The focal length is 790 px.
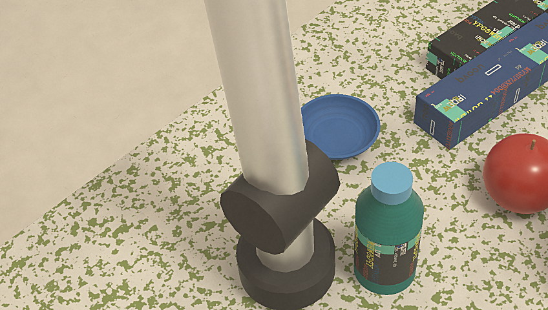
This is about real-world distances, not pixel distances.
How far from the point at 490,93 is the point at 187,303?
336mm

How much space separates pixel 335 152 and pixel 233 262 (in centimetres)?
14.8

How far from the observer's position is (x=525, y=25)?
0.79 m

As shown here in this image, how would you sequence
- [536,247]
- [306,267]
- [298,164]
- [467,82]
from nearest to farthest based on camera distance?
[298,164], [306,267], [536,247], [467,82]

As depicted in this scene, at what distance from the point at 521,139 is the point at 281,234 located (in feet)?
0.79

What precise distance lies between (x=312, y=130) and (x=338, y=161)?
0.04m

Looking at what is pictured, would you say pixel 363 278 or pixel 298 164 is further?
pixel 363 278

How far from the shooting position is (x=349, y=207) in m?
0.70

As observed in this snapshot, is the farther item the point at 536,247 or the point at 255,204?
the point at 536,247

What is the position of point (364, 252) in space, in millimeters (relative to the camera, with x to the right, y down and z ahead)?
(70, 76, 612)

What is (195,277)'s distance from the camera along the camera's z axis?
666 millimetres

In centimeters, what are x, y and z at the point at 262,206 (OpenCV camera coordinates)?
(-0.8, 3.5, 54.3)

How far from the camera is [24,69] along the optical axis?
1.75m

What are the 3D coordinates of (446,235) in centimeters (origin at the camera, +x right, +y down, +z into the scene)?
(14.9, 6.9, 67.8)

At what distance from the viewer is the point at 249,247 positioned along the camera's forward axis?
64.0cm

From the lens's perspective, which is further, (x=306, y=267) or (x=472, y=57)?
(x=472, y=57)

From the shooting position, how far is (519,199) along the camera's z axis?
25.64 inches

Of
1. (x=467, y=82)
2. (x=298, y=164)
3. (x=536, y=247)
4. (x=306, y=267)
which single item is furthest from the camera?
(x=467, y=82)

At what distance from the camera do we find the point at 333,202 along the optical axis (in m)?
0.71

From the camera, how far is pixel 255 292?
63.0 cm

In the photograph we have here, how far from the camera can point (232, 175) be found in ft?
2.41

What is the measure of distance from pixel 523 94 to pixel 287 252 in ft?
1.05

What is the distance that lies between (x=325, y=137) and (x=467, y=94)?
138mm
